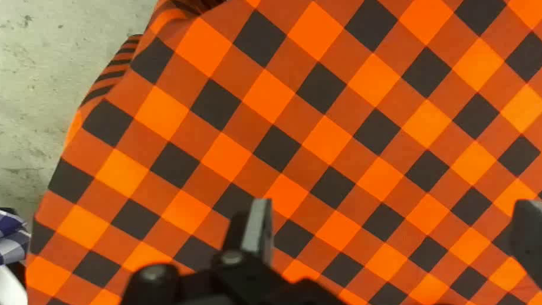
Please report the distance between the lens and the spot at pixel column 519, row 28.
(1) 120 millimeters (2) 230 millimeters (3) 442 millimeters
3
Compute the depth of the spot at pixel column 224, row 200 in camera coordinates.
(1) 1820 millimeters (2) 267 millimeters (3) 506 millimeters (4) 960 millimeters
3
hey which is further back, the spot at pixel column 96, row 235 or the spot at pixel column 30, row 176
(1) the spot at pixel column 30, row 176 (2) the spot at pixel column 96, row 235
1
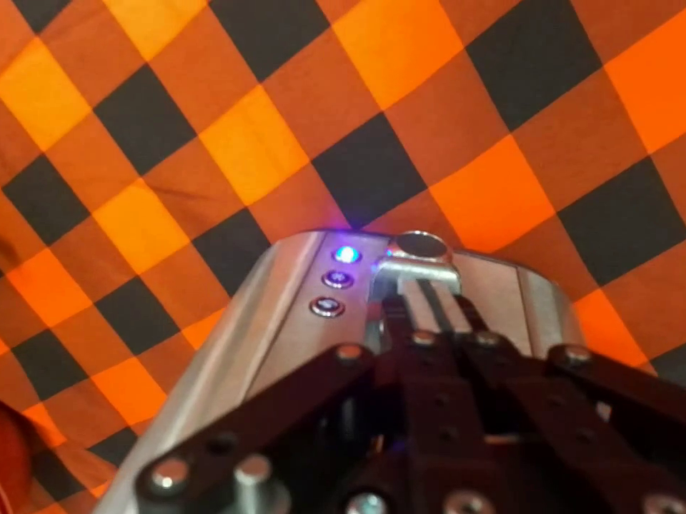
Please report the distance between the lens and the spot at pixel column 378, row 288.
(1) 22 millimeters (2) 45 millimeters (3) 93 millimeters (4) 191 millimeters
4
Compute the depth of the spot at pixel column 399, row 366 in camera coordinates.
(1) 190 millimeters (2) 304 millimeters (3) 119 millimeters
3
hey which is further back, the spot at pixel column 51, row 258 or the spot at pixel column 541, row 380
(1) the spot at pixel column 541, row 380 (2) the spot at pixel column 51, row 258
2
